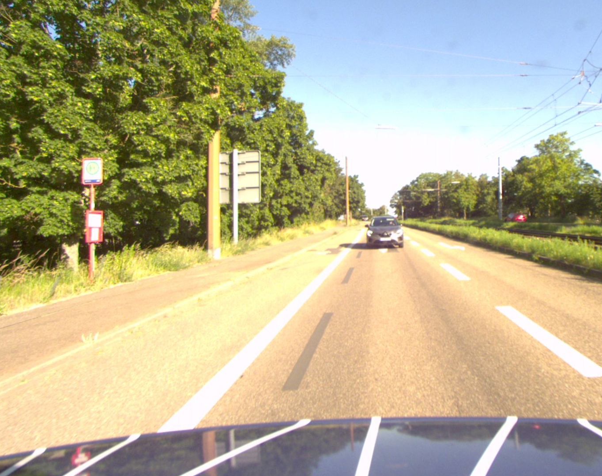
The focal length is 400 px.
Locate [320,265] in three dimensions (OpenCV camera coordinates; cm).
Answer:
(81, 97, 1445)

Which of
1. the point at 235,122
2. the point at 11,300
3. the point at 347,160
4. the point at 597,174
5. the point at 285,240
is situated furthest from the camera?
the point at 347,160

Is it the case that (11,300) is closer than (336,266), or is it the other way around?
(11,300)

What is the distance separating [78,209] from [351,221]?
57.9 metres

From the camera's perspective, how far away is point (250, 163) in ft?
67.0

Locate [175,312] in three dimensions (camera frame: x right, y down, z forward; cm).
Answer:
(-216, 134, 801)

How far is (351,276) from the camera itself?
1152 centimetres

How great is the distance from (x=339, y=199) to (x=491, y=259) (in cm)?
6423

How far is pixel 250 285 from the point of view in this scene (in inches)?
436

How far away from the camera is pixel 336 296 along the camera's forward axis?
346 inches

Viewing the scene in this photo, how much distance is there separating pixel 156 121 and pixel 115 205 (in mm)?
3026

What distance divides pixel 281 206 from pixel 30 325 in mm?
27540

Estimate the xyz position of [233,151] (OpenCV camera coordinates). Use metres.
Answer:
(-3.41, -4.76, 22.82)

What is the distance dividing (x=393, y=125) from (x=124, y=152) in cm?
2060

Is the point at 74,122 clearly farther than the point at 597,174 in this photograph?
No

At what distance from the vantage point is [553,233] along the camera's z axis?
24.7 metres

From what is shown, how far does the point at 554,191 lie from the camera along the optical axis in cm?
5169

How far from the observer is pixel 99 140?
40.6ft

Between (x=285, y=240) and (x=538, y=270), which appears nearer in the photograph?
(x=538, y=270)

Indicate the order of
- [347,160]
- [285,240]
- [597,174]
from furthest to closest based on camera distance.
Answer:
1. [347,160]
2. [597,174]
3. [285,240]

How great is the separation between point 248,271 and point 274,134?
42.0 feet

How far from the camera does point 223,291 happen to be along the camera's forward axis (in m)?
10.1

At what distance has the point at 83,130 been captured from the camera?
477 inches
